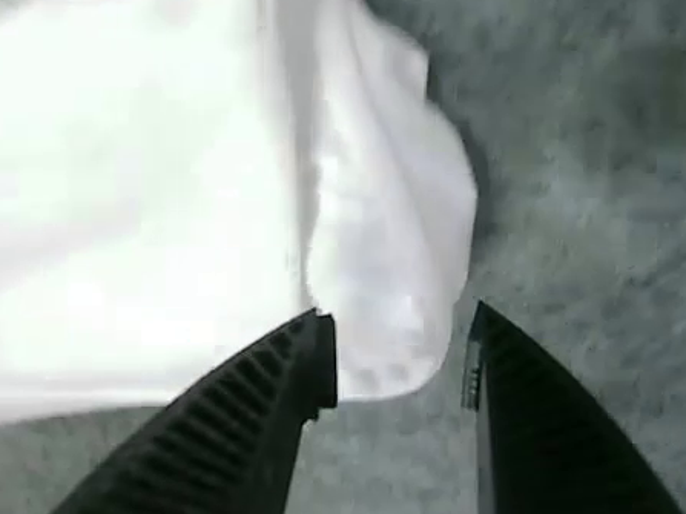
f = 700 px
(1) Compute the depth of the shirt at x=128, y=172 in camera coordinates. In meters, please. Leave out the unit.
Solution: 0.148
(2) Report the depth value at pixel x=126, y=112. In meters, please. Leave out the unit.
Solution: 0.140
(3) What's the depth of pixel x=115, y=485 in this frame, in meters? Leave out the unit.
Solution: 0.091
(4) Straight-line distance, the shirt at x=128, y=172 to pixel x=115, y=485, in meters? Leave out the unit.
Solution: 0.075
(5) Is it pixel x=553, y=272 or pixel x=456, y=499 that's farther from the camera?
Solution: pixel x=456, y=499
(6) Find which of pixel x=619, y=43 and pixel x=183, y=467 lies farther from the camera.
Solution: pixel x=619, y=43
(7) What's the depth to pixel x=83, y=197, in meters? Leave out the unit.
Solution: 0.152
